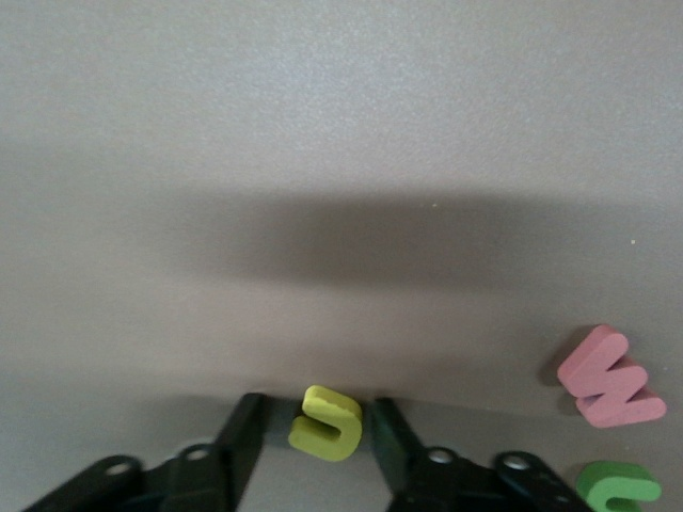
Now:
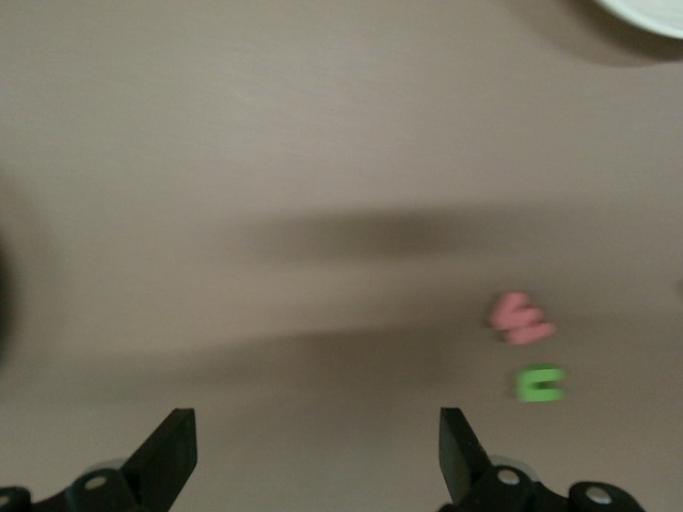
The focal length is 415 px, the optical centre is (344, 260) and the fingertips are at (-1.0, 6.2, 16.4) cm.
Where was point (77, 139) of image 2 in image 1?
out of view
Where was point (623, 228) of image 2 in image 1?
out of view
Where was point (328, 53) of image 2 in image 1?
out of view
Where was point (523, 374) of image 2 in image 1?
[594, 480]
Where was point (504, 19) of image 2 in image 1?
out of view
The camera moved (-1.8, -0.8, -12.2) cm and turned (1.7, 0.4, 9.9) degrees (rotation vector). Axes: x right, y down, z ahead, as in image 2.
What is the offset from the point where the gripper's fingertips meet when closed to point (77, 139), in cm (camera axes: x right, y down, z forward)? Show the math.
Same point in image 1: out of view, so can't triangulate
Depth by eye ≈ 23.9 cm
Right of the camera ≈ -15.6 cm
Down from the camera ≈ -7.1 cm
Offset = (right, down, depth) - fingertips = (-15.6, -7.1, 23.9) - (-1.0, 6.2, 16.4) = (-14.6, -13.3, 7.5) cm
Between the fingers? no
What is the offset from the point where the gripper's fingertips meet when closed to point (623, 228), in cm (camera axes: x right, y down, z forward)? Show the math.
Same point in image 1: out of view, so can't triangulate
Depth by eye ≈ 25.0 cm
Right of the camera ≈ 17.0 cm
Down from the camera ≈ -1.9 cm
Offset = (right, down, depth) - fingertips = (17.0, -1.9, 25.0) - (-1.0, 6.2, 16.4) = (18.0, -8.1, 8.6) cm
Between the fingers? no
